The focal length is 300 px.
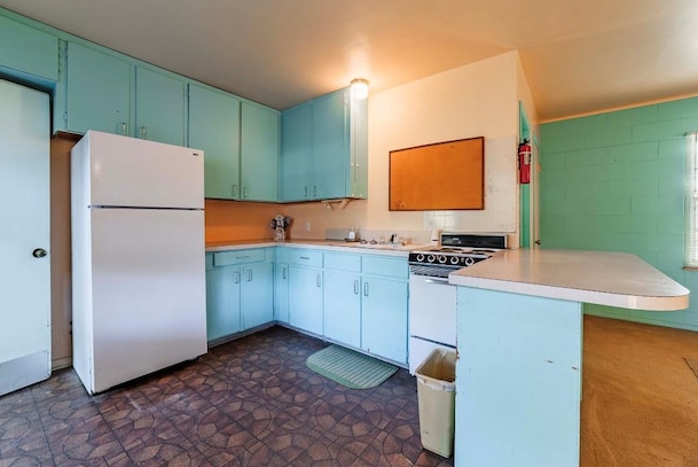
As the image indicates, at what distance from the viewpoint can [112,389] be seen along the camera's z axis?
205cm

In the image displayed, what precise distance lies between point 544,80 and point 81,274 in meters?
4.23

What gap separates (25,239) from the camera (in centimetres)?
208

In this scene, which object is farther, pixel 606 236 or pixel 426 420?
pixel 606 236

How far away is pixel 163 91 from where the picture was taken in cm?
260

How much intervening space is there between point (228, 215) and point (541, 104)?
12.6 ft

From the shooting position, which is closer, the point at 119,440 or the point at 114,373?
the point at 119,440

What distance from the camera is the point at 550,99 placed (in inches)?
132

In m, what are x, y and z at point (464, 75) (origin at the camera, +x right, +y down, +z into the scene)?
(0.99, -1.35, 2.61)

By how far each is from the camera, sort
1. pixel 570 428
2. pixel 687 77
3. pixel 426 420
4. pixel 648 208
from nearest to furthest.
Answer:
pixel 570 428 < pixel 426 420 < pixel 687 77 < pixel 648 208

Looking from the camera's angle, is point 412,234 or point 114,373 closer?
point 114,373

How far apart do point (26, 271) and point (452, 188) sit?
10.9ft

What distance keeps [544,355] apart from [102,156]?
2641 mm

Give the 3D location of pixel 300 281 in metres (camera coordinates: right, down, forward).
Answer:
(-0.49, 0.49, 3.07)

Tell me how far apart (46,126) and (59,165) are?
32 centimetres

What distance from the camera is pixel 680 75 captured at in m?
2.83

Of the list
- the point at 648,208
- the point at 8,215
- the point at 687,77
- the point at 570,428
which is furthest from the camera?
the point at 648,208

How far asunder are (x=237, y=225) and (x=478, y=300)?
3087mm

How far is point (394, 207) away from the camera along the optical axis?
3073 mm

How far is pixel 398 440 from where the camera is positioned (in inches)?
64.4

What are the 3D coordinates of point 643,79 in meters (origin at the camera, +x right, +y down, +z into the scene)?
(2.78, -1.45, 2.91)

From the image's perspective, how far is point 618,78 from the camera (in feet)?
9.47

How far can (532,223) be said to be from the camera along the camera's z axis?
323 cm
